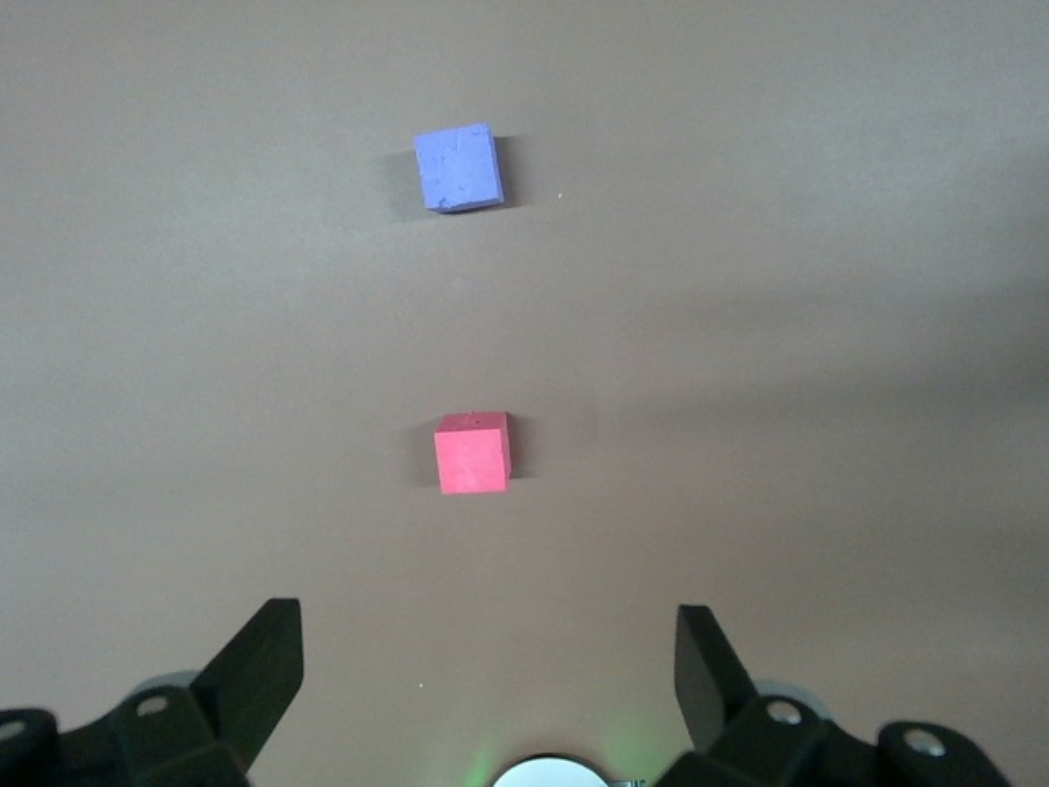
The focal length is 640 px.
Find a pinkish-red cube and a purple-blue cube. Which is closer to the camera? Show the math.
Pinkish-red cube: at (472, 454), depth ~ 56.3 cm
Purple-blue cube: at (456, 166), depth ~ 51.0 cm
Depths: 51.0 < 56.3
Closer to the camera: purple-blue cube
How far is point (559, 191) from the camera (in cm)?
56.8
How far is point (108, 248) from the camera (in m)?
0.593
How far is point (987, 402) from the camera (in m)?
0.598
